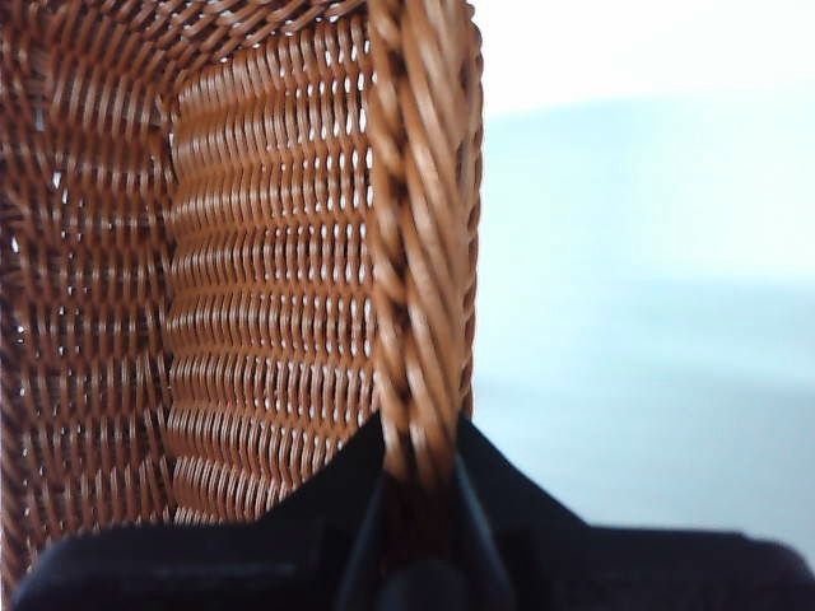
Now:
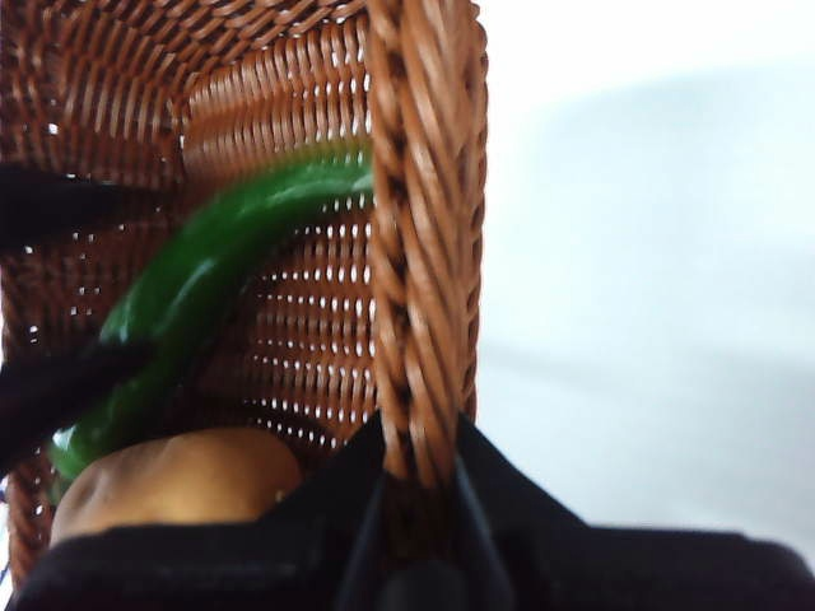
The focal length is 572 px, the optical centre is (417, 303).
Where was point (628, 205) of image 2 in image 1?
hidden
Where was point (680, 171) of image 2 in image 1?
hidden
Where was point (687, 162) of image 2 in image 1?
hidden
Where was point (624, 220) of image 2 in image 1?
hidden
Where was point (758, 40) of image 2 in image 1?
[531, 103]
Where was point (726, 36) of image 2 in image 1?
[509, 99]
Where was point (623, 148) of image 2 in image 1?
hidden
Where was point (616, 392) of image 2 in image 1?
hidden
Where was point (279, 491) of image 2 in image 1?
on the gripper
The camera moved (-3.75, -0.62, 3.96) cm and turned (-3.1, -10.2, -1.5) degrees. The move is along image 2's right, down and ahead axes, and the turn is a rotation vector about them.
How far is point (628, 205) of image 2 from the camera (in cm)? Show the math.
Same point in image 1: hidden, so can't triangulate
Estimated depth ≈ 30.5 cm
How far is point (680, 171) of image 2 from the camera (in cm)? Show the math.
Same point in image 1: hidden, so can't triangulate
Estimated depth ≈ 29.4 cm
